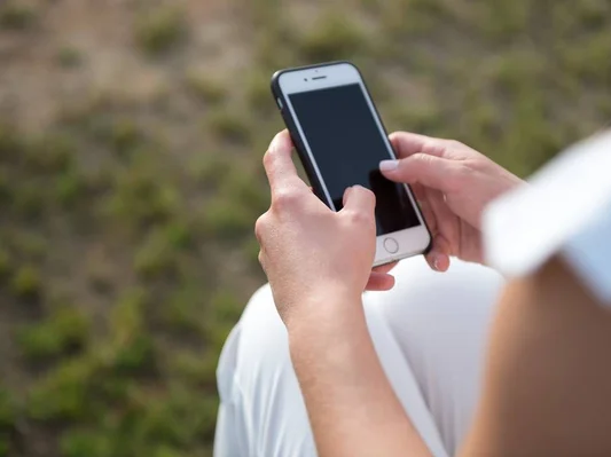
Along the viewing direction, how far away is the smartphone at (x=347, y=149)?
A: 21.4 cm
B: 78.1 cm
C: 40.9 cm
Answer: B
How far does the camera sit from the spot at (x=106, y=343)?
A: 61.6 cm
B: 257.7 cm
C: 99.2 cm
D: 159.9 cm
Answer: C
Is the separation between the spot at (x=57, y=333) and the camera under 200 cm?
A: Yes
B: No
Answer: A
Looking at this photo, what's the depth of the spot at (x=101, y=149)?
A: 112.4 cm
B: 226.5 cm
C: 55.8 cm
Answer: A
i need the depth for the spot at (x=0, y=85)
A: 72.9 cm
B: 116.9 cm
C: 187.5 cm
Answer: B
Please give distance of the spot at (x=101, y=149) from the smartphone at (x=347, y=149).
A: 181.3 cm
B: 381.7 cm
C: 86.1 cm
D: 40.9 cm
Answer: D
